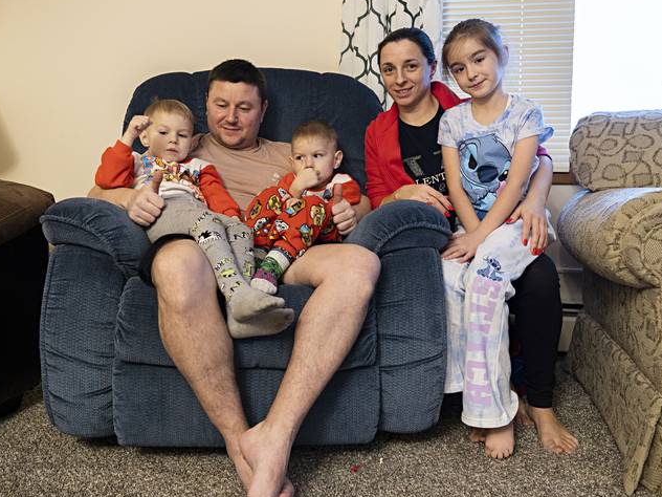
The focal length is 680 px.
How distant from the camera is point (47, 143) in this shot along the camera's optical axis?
2.85 meters

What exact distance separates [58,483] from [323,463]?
0.61 meters

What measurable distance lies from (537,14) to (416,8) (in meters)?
0.49

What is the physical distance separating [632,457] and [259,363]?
853 millimetres

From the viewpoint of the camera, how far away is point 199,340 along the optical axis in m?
1.45

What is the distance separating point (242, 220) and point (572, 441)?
1.04 metres

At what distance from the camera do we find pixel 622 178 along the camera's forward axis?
2.14m

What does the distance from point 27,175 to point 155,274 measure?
1711 millimetres

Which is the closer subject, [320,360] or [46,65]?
[320,360]

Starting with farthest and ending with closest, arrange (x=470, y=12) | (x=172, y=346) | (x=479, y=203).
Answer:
(x=470, y=12)
(x=479, y=203)
(x=172, y=346)

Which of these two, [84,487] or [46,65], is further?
[46,65]

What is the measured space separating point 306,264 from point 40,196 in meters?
0.92

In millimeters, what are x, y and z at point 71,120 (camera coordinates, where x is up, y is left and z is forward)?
(541, 1093, 2824)

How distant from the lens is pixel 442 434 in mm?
1835

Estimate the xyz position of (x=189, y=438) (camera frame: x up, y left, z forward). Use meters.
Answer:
(-0.45, 0.34, 1.61)

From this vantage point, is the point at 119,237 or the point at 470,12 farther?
the point at 470,12

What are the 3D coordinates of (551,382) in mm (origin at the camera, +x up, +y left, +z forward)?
(-350, -577, 1801)

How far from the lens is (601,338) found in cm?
197

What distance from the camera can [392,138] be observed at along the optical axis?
204 centimetres

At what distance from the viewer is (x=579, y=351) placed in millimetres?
2211

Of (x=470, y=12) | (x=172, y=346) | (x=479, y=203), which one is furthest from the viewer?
(x=470, y=12)

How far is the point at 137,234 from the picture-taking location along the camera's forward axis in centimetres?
164

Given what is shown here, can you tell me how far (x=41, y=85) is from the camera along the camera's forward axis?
282cm
